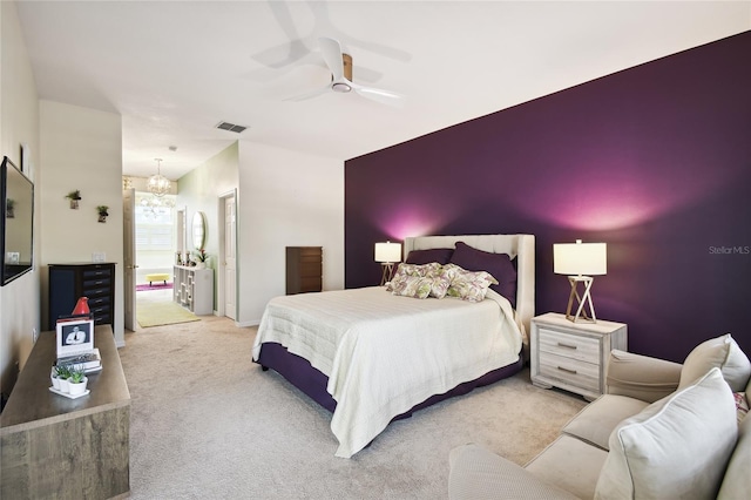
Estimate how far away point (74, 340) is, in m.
2.059
